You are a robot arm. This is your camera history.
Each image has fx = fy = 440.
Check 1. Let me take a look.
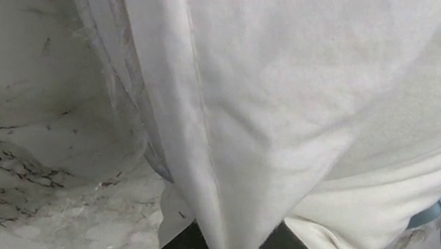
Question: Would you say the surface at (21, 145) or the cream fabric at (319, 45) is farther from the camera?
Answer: the surface at (21, 145)

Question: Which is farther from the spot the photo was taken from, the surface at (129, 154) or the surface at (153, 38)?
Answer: the surface at (129, 154)

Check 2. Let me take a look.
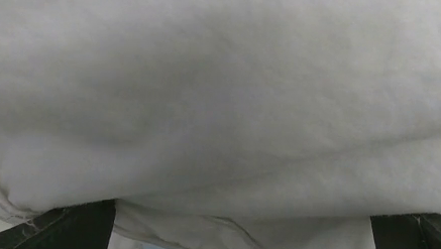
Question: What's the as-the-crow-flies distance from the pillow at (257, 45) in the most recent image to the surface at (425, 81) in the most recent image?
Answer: 4.0 centimeters

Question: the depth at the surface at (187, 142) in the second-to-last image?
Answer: 9.8 centimeters

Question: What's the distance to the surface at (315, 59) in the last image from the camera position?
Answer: 10.1 centimeters

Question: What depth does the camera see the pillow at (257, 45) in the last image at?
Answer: 10.3 centimeters

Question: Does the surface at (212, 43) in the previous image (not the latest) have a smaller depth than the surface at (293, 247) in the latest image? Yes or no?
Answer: yes

